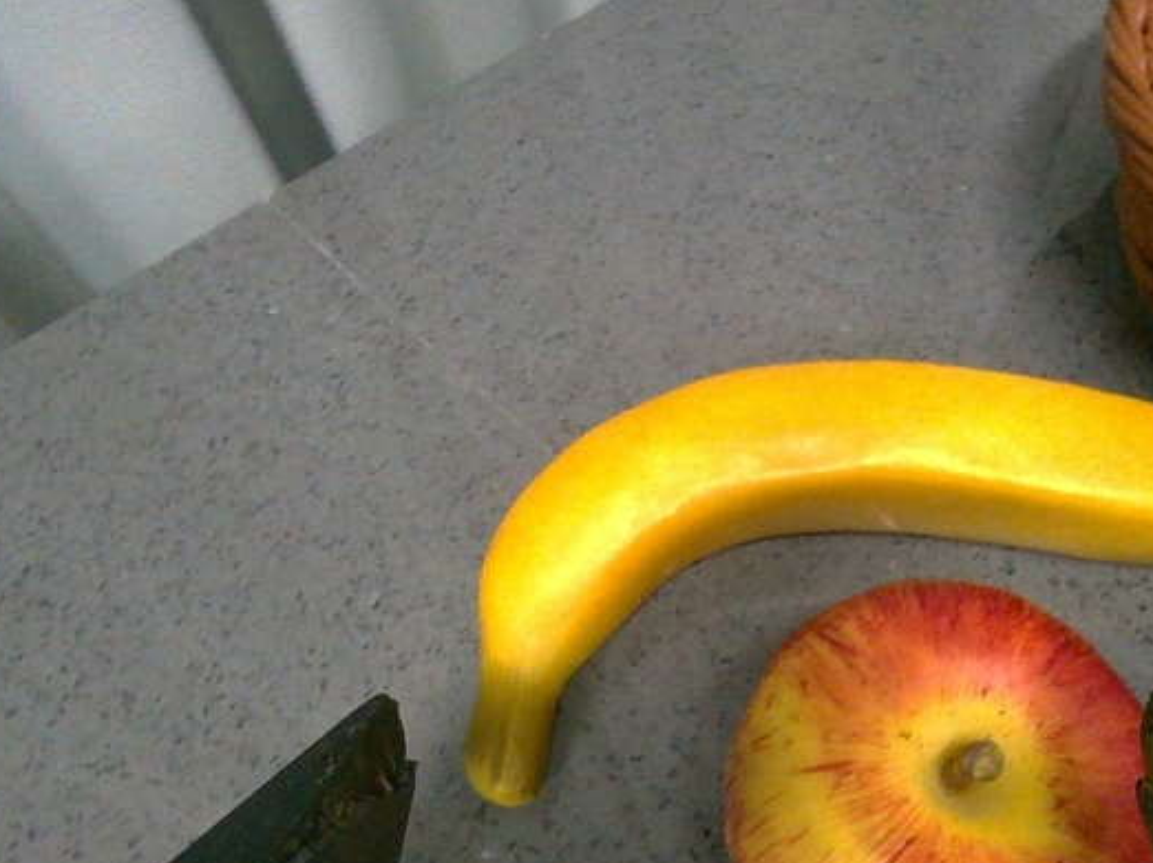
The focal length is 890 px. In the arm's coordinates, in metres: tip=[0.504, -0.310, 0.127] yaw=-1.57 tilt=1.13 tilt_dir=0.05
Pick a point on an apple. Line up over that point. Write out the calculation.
Apple: at (942, 806)
Spot straight below the gripper: (761, 778)
Gap right in the image ≈ 0.025 m
Gap up in the image ≈ -0.005 m
Image right, in the arm's axes = (cos(yaw), sin(yaw)) = (cos(-1.57), sin(-1.57)) = (0.001, -1.000)
Image up, in the arm's axes = (-sin(yaw), cos(yaw)) = (1.000, 0.001)
Move = gap right · image right + gap up · image up = 0.025 · (0.001, -1.000) + (-0.005) · (1.000, 0.001) = (-0.005, -0.025) m
Goal = tip + move = (0.504, -0.310) + (-0.005, -0.025) = (0.499, -0.335) m
Distance to move = √((-0.005)² + (-0.025)²) = 0.025 m
Lined up already (within 0.02 m)? 0.025 ≥ 0.02, so no
